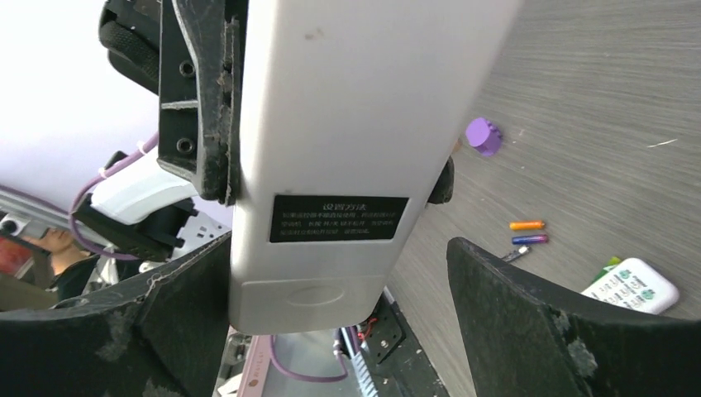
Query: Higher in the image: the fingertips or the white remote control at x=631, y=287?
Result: the fingertips
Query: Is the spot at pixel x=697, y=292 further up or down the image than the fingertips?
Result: down
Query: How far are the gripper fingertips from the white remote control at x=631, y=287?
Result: 31.8 cm
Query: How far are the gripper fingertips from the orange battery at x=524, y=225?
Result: 38.0 cm
